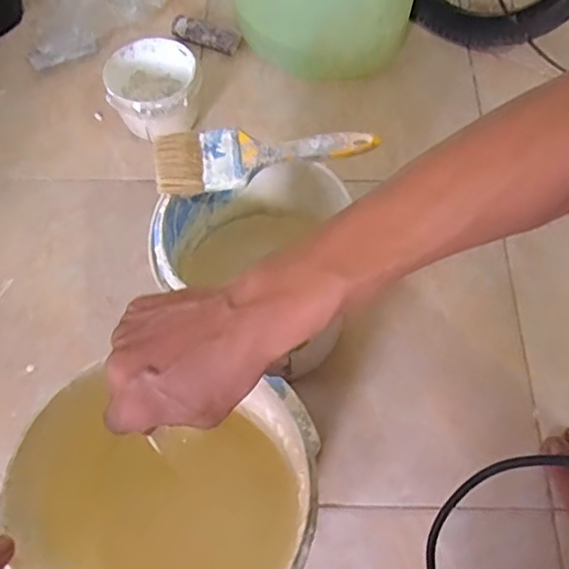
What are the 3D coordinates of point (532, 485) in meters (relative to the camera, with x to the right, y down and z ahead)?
(0.238, 0.192, 0.564)

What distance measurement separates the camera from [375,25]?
728 millimetres

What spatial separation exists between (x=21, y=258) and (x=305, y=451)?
1.480 feet

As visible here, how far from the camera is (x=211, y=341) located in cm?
32.2

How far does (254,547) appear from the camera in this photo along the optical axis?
488 millimetres

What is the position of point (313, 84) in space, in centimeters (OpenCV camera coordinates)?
(3.9, -27.1, 79.8)

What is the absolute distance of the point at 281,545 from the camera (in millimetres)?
493

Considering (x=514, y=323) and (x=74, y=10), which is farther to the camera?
(x=74, y=10)

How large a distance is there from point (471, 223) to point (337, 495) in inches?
13.95

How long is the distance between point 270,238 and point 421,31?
422 mm

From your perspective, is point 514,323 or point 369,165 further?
point 369,165

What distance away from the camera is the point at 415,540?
1.791 feet

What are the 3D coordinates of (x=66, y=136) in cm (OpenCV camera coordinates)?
(-28.7, -19.5, 77.6)

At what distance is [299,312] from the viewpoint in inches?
12.69

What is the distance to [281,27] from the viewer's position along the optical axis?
74.2cm

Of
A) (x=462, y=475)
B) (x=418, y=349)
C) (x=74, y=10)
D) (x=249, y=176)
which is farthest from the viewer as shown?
(x=74, y=10)

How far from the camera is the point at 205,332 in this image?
0.32 metres

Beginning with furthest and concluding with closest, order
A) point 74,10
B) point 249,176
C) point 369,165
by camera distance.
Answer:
point 74,10, point 369,165, point 249,176

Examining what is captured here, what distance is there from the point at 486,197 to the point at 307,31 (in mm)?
507

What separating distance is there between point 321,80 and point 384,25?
0.350 ft

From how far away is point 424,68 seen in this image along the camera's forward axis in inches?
32.09

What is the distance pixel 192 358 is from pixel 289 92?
1.880ft

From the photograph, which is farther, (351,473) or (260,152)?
(351,473)
